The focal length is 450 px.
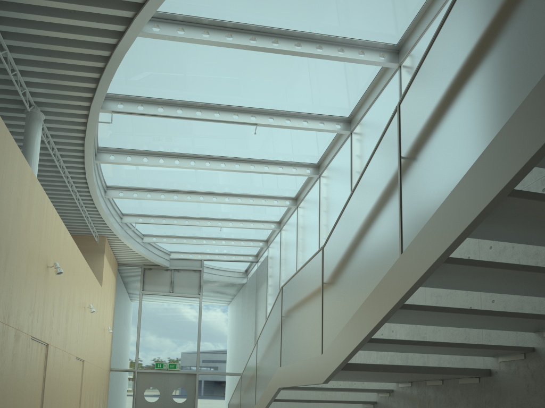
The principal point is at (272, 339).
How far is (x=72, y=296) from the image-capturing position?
852 centimetres

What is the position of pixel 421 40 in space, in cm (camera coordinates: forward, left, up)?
(572, -188, 378)

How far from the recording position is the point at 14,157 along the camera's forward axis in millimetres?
5157

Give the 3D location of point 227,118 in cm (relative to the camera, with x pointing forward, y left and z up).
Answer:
(742, 74, 363)

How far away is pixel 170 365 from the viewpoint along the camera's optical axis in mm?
14963

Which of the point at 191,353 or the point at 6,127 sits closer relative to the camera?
the point at 6,127

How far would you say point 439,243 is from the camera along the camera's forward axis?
2.27 metres

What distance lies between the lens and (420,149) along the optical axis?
2.53 metres

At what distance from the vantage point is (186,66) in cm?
638

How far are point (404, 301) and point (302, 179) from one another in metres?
8.26

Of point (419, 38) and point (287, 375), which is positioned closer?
point (287, 375)

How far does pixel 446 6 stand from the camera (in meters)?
5.21

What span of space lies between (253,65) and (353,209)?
4251 millimetres

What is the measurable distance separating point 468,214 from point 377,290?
36.6 inches

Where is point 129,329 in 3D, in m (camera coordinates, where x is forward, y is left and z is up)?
(14.88, 4.72, 0.31)

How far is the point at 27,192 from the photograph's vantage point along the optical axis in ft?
18.6

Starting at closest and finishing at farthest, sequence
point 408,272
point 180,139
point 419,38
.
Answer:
point 408,272 < point 419,38 < point 180,139

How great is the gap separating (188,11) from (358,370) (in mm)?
4836

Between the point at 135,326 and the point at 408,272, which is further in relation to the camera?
the point at 135,326

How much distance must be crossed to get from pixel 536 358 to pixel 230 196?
28.4ft

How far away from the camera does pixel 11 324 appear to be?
5.36 m

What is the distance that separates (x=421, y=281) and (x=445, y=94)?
96 cm

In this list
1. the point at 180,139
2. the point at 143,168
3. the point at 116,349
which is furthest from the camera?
the point at 116,349
